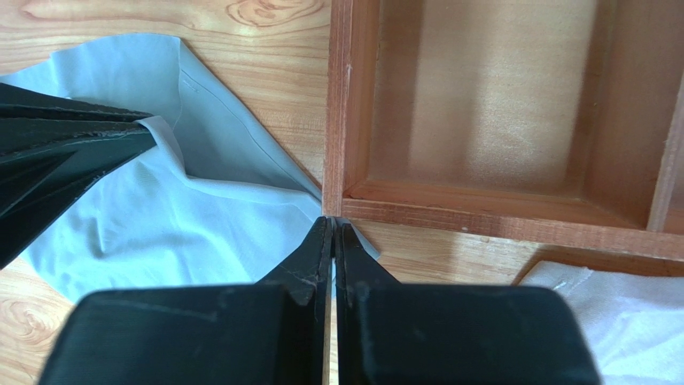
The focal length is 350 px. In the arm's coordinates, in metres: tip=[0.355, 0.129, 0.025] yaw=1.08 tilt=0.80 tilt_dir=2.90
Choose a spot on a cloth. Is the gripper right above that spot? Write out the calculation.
Cloth: pixel (628, 306)
Spot straight below the gripper: (338, 228)
Error right in the picture: about 0.105 m
Error up in the picture: about -0.018 m
Picture right, in the arm's axes = (cos(yaw), sin(yaw)) = (cos(1.08), sin(1.08)) = (0.471, 0.882)
Picture up, in the arm's axes = (-sin(yaw), cos(yaw)) = (-0.882, 0.471)
Move = error right * picture right + error up * picture up = 0.105 * (0.471, 0.882) + (-0.018) * (-0.882, 0.471) = (0.065, 0.084) m
Goal = tip + move = (0.355, 0.129) + (0.065, 0.084) = (0.420, 0.213) m
Length of the move = sqrt(0.065^2 + 0.084^2) = 0.106 m
Lined up (within 0.02 m)? 0.106 >= 0.02, so no
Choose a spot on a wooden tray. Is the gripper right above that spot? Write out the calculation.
Wooden tray: pixel (504, 135)
Spot straight below the gripper: (338, 228)
Error right in the picture: about 0.067 m
Error up in the picture: about 0.039 m
Picture right, in the arm's axes = (cos(yaw), sin(yaw)) = (cos(1.08), sin(1.08)) = (0.471, 0.882)
Picture up, in the arm's axes = (-sin(yaw), cos(yaw)) = (-0.882, 0.471)
Move = error right * picture right + error up * picture up = 0.067 * (0.471, 0.882) + 0.039 * (-0.882, 0.471) = (-0.003, 0.077) m
Goal = tip + move = (0.355, 0.129) + (-0.003, 0.077) = (0.352, 0.206) m
Length of the move = sqrt((-0.003)^2 + 0.077^2) = 0.077 m
Lined up (within 0.02 m)? 0.077 >= 0.02, so no
